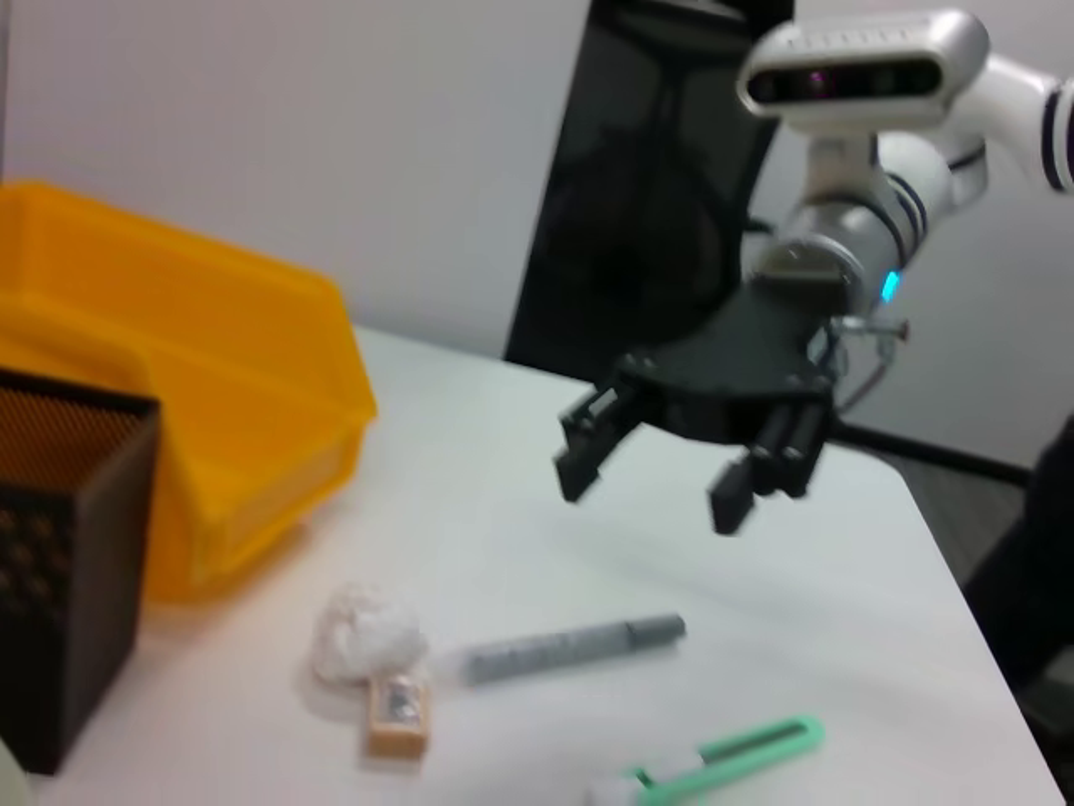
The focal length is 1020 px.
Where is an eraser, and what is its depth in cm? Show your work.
Pixel: (396, 697)
Endpoints: (370, 717), (428, 717)
Size in the image = 428 - 370 = 58 px
Real size ≈ 2.4 cm
Depth = focal length · real size / size in the image = 1020 · 2.4 / 58 = 42.2 cm
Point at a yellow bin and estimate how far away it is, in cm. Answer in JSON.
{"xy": [262, 418], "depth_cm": 58.6}
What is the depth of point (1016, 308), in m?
2.635
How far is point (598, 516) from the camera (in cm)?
66.8
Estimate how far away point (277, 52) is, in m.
0.748
